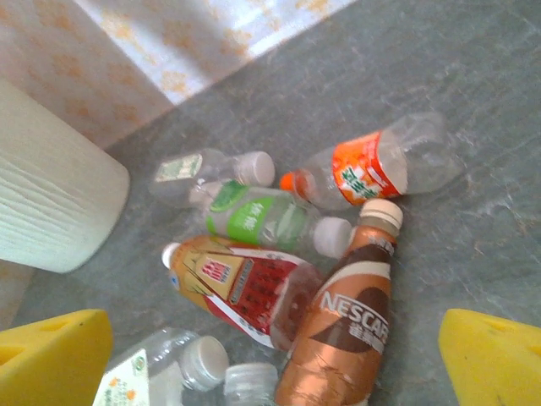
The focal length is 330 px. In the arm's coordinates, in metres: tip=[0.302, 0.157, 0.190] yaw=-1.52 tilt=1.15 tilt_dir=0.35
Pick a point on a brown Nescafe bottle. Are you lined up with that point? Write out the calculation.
Brown Nescafe bottle: at (335, 354)
Going straight down, the gripper lands at: (424, 383)
Offset right in the picture ≈ -0.034 m
Offset up in the picture ≈ 0.012 m
Picture right, in the arm's axes = (cos(yaw), sin(yaw)) = (cos(-1.52), sin(-1.52)) = (0.051, -0.999)
Picture up, in the arm's axes = (-sin(yaw), cos(yaw)) = (0.999, 0.051)
Move = offset right × picture right + offset up × picture up = -0.034 × (0.051, -0.999) + 0.012 × (0.999, 0.051) = (0.010, 0.035) m
Target = tip + move = (0.302, 0.157) + (0.010, 0.035) = (0.312, 0.192) m
Distance to move = √(0.010² + 0.035²) = 0.036 m
Lined up (within 0.02 m)? 0.036 ≥ 0.02, so no
